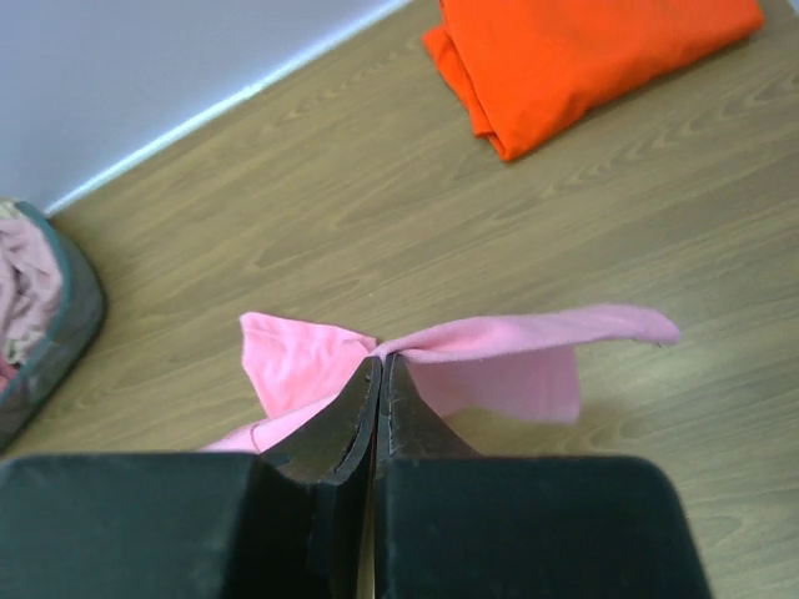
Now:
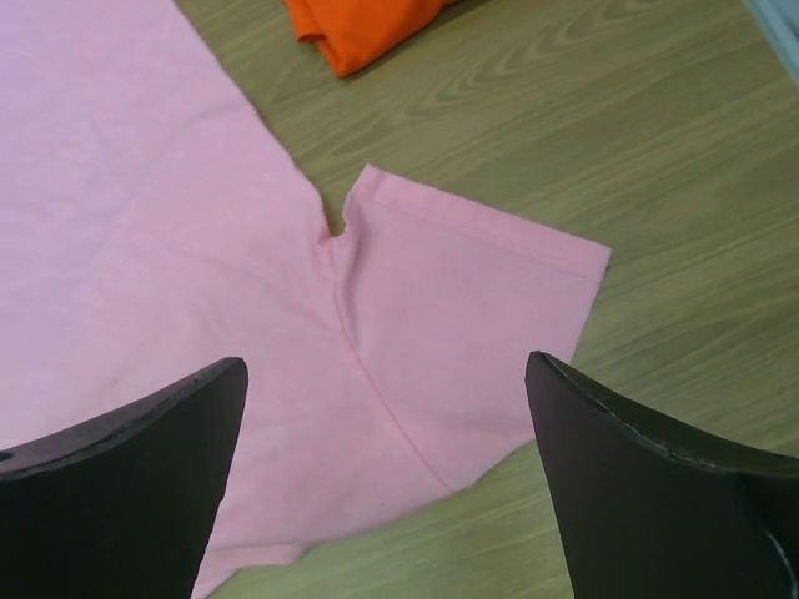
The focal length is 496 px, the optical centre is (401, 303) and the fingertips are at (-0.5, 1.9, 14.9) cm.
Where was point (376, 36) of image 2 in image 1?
[534, 132]
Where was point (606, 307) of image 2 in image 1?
[715, 345]
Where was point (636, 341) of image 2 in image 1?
[745, 374]
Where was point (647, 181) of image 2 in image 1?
[758, 244]
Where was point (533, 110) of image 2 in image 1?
[659, 186]
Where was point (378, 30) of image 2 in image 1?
[536, 128]
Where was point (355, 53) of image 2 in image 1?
[517, 144]
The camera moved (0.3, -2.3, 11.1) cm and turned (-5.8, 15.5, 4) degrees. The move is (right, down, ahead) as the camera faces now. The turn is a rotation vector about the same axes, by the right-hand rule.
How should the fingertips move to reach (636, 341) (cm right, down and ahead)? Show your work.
In image 1: (745, 374)
Lens distortion: small
Corrected for the turn = (745, 374) rotated by (5.8, -15.5, -4) degrees = (574, 301)
Disparity in x = 574 − 636 = -62 px
Pixels from centre = 574 − 401 = 173 px
Depth = (focal length × move right − pixels from centre × move ahead) ÷ disparity = (496 × 0.3 − 173 × 11.1) ÷ (-62) = (148.8 − 1920.3) ÷ (-62) = -1771.5 ÷ (-62) = 28.6 cm
Right of the camera = (x − centre x) × depth ÷ focal length = (636 − 401) × 28.6 ÷ 496 = 13.6 cm
Down from the camera = (y − centre y) × depth ÷ focal length = (341 − 303) × 28.6 ÷ 496 = 2.2 cm
From the fingertips = (right, down, depth) − fingertips = (13.6, 2.2, 28.6) − (-0.5, 1.9, 14.9) = (14.1, 0.3, 13.7) cm
If I closed now, would that point be between the fingertips? no
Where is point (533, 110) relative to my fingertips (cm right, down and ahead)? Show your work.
In image 1: (659, 186)
Lens distortion: small
Corrected for the turn = (659, 186) rotated by (5.8, -15.5, -4) degrees = (502, 133)
Disparity in x = 502 − 533 = -31 px
Pixels from centre = 502 − 401 = 101 px
Depth = (focal length × move right − pixels from centre × move ahead) ÷ disparity = (496 × 0.3 − 101 × 11.1) ÷ (-31) = (148.8 − 1121.1) ÷ (-31) = -972.3 ÷ (-31) = 31.4 cm
Right of the camera = (x − centre x) × depth ÷ focal length = (533 − 401) × 31.4 ÷ 496 = 8.4 cm
Down from the camera = (y − centre y) × depth ÷ focal length = (110 − 303) × 31.4 ÷ 496 = -12.2 cm
From the fingertips = (right, down, depth) − fingertips = (8.4, -12.2, 31.4) − (-0.5, 1.9, 14.9) = (8.9, -14.1, 16.5) cm
If I closed now, would that point be between the fingertips? no
